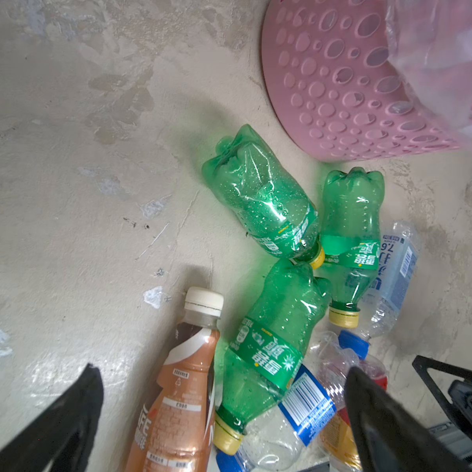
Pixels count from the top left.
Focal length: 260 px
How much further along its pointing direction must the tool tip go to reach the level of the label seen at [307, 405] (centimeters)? 8.2
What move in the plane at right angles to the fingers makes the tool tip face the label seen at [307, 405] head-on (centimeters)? right: 7.6 and down: 15.1
